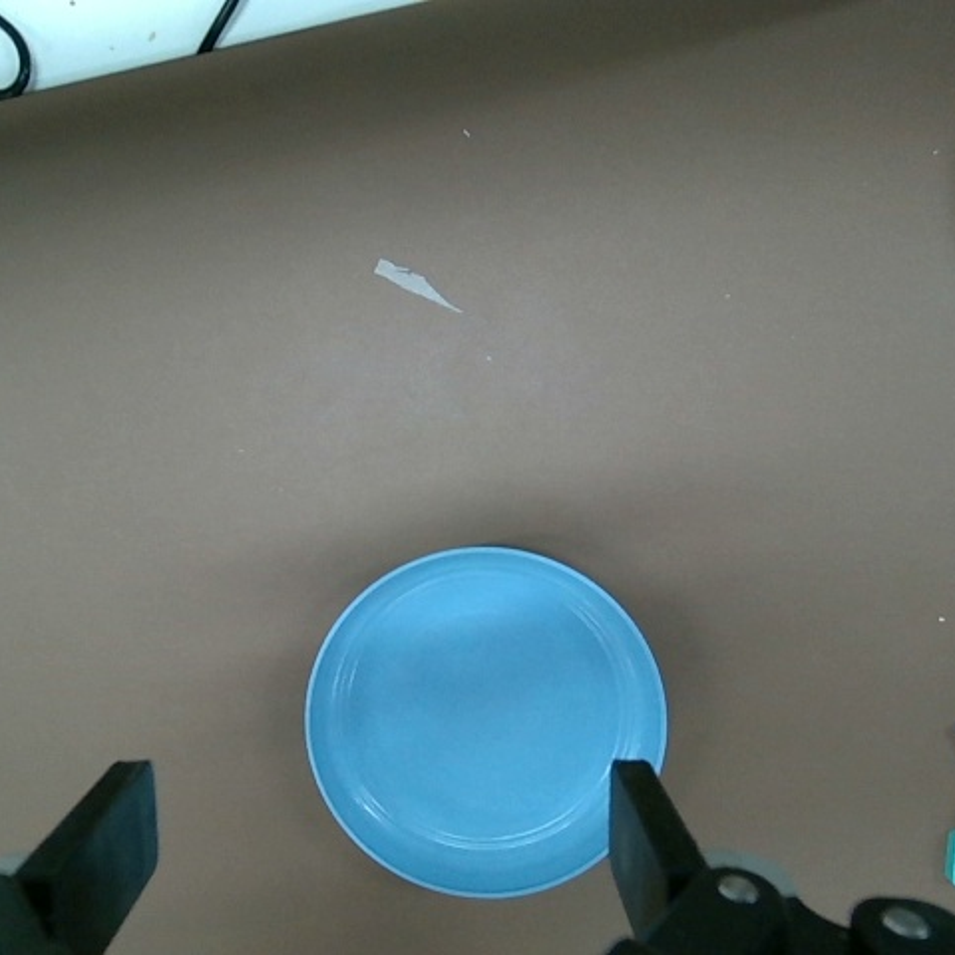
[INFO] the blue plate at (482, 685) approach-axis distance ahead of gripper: 27.0 centimeters.
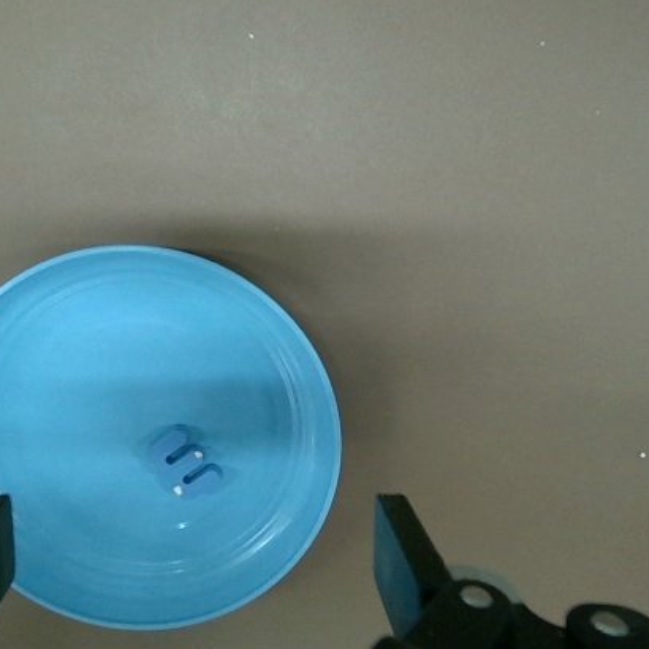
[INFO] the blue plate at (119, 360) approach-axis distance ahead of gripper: 14.5 centimeters.
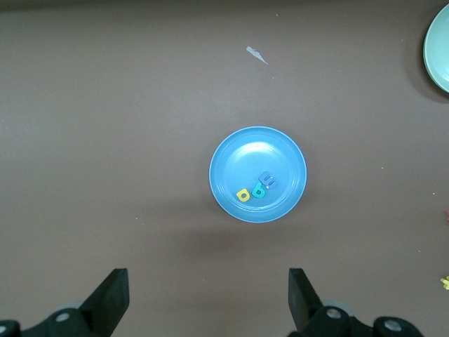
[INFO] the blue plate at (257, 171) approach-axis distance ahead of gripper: 41.2 centimeters.
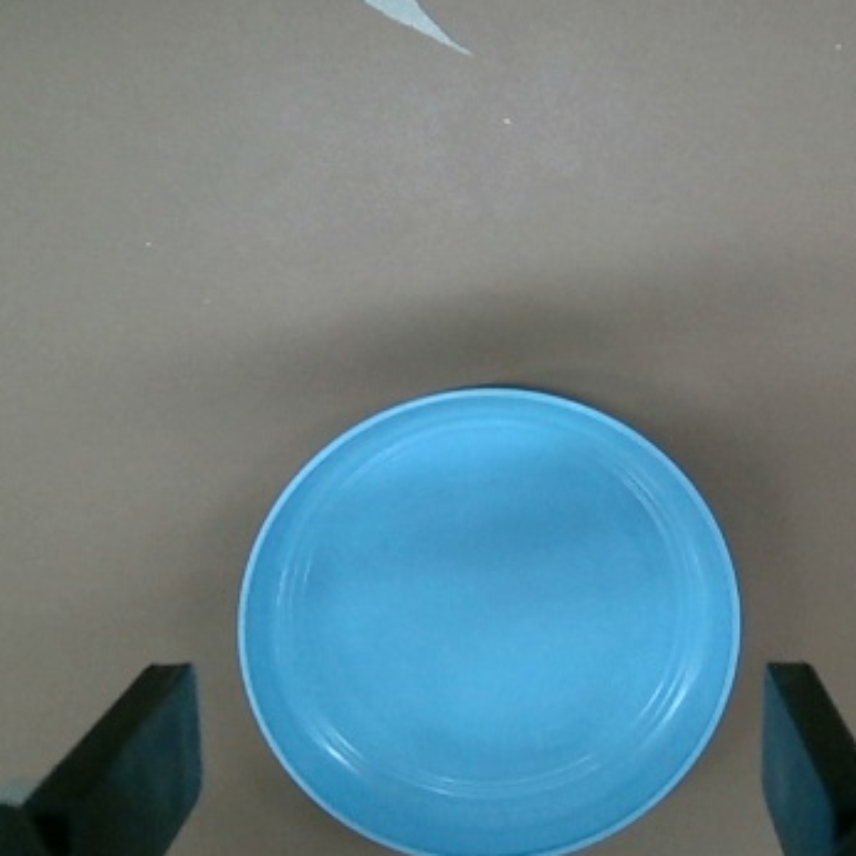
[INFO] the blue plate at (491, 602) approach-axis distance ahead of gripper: 22.7 centimeters.
